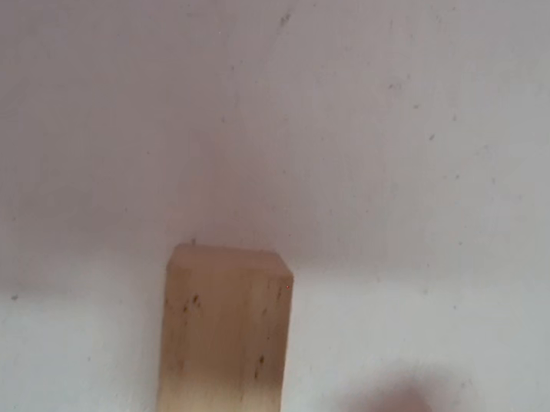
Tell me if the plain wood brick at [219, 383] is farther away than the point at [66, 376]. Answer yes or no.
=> no
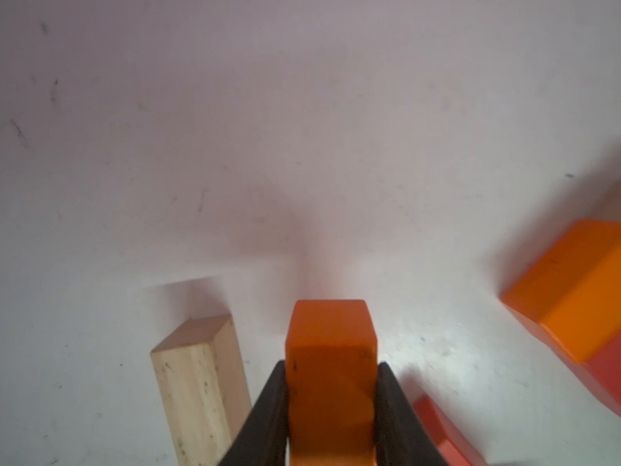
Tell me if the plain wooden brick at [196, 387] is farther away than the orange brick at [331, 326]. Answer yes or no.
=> yes
